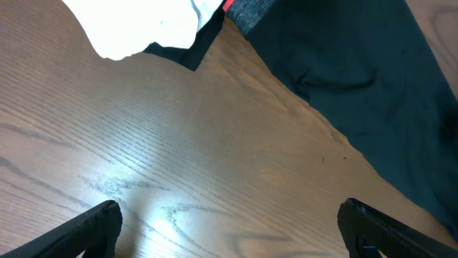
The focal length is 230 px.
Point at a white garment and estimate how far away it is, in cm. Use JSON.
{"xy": [124, 24], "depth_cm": 24.9}
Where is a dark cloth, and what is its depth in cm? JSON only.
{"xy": [344, 49], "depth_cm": 34.6}
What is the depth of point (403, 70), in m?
0.37
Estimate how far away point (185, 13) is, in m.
0.25
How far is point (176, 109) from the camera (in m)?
0.32
